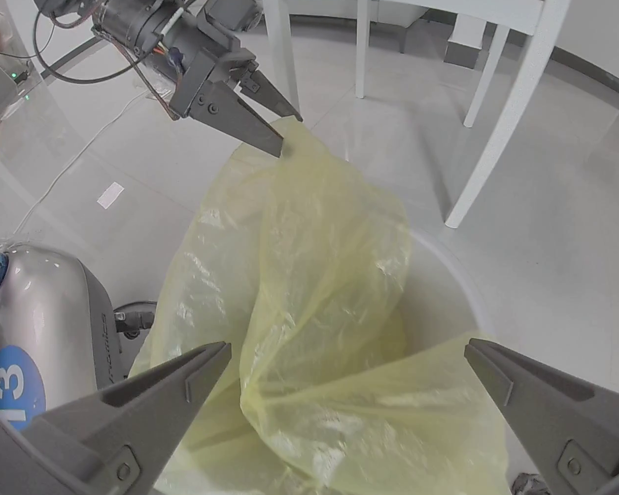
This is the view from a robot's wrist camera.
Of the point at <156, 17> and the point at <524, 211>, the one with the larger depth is the point at <524, 211>.
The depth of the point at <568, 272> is 35.5 cm.
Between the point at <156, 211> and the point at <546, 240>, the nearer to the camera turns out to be the point at <546, 240>.
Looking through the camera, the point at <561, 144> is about 52.3 cm away.
